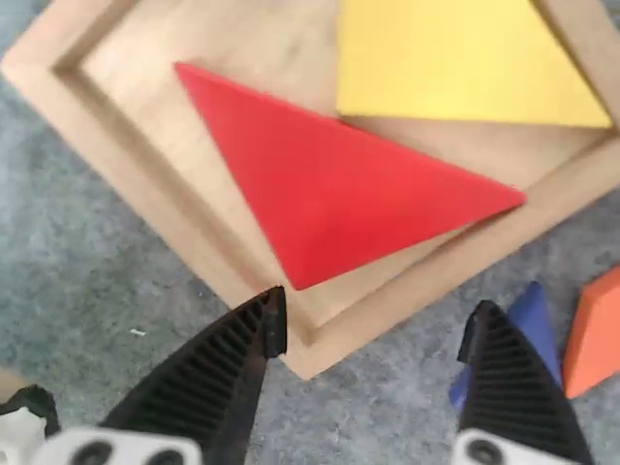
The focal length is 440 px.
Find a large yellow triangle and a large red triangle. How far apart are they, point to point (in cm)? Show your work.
Large yellow triangle: pixel (455, 58), depth: about 10.6 cm
Large red triangle: pixel (330, 184), depth: about 11.6 cm
Difference across the image: about 4.2 cm
Depth difference = 11.6 - 10.6 = 1.0 cm
Total distance = sqrt(difference across the image^2 + depth difference^2) = sqrt(4.2^2 + 1.0^2) = 4.3 cm
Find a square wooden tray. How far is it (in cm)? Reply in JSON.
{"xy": [87, 108], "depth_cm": 11.4}
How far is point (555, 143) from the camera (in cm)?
11.8
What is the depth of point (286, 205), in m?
0.119
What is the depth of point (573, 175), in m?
0.116
